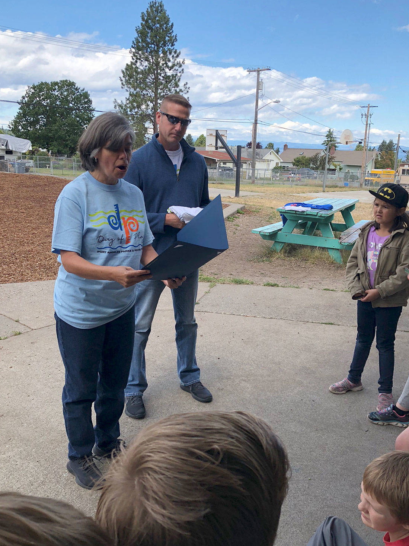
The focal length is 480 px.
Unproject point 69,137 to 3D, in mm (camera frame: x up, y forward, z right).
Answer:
(21328, 75468, -21218)

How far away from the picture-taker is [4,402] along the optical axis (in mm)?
3386

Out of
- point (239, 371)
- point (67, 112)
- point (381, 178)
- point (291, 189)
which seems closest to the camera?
point (239, 371)

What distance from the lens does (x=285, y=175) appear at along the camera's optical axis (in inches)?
2081

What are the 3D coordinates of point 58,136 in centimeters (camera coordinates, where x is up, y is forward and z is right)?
(2128, 7512, -2274)

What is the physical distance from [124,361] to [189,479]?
202cm

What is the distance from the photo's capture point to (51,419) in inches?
126

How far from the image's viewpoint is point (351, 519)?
2376 millimetres

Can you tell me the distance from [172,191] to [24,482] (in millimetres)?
1985

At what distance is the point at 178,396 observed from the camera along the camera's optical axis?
3581 mm

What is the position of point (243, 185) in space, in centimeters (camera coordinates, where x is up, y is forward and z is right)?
(706, 3851, 318)

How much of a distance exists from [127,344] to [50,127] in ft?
263

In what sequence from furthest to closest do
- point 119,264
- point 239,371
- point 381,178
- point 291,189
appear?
point 381,178 → point 291,189 → point 239,371 → point 119,264

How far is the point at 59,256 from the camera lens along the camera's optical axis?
2424 mm

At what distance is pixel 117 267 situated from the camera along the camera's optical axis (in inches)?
92.9

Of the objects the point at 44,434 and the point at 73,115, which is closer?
the point at 44,434

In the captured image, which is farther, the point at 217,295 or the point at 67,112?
the point at 67,112

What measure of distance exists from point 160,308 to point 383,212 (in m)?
2.90

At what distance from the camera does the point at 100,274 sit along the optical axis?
232 centimetres

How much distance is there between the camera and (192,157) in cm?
344

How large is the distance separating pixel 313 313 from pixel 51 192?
11.7 m

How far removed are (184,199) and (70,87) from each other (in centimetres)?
8429

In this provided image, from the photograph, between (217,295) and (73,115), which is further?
(73,115)
